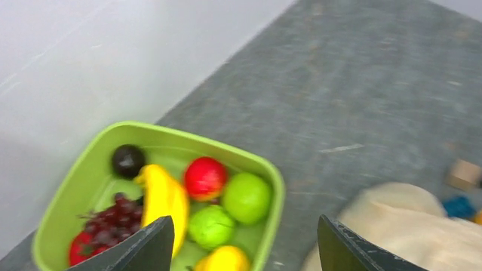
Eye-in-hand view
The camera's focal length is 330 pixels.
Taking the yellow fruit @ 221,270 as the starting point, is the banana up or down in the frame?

up

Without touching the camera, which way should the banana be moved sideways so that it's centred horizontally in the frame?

right

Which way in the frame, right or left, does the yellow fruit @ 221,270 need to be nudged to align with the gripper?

right

